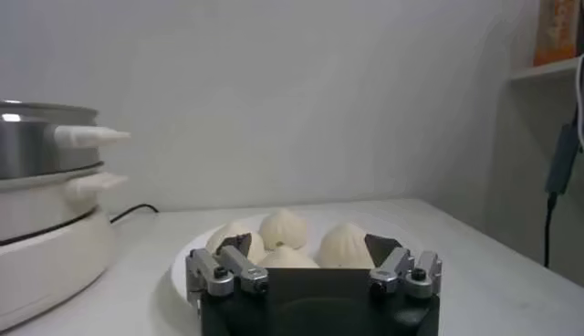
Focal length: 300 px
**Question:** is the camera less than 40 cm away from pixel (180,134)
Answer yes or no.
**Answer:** No

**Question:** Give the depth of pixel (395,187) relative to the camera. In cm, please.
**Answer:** 75.2 cm

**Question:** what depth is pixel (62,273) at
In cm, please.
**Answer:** 33.5 cm

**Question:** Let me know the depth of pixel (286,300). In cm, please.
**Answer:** 13.5 cm

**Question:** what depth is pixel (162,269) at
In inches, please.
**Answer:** 17.0 in

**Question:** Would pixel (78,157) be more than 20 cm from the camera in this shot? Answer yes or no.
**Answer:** Yes

